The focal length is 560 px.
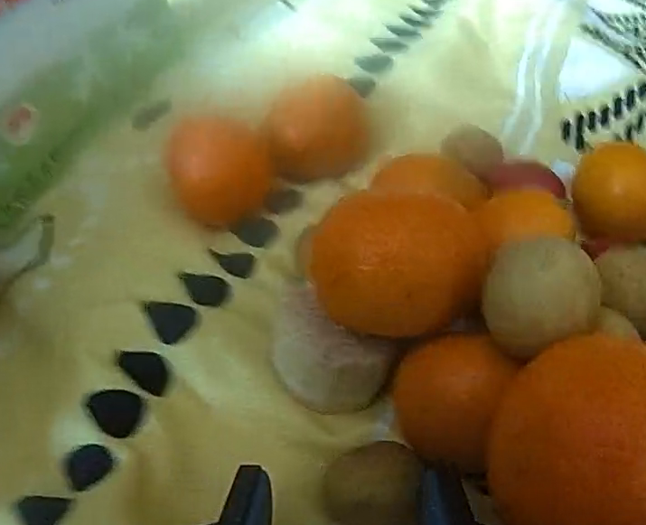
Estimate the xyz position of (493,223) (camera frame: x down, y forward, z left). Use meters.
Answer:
(-0.011, 0.136, -0.043)

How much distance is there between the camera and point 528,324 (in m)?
0.10

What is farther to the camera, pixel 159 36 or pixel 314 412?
pixel 159 36

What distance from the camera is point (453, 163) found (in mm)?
179

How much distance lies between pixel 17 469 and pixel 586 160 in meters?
0.20

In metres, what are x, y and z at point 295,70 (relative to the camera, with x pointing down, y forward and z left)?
(-0.091, 0.251, 0.013)

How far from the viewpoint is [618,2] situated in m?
0.30

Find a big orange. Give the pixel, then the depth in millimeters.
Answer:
[603,453], 74 millimeters

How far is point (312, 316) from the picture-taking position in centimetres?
14.1

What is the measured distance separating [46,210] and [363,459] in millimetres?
172

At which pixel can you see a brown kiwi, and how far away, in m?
(374,489), 0.107 m

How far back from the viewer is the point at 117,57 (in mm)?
266

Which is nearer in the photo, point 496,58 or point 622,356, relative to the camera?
point 622,356

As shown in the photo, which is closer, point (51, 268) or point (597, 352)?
point (597, 352)

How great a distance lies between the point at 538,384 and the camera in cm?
8.8

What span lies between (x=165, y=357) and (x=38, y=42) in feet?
0.56

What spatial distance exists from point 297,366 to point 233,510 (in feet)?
0.16

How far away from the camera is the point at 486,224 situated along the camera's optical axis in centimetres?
13.5

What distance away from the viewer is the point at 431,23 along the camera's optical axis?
10.60 inches
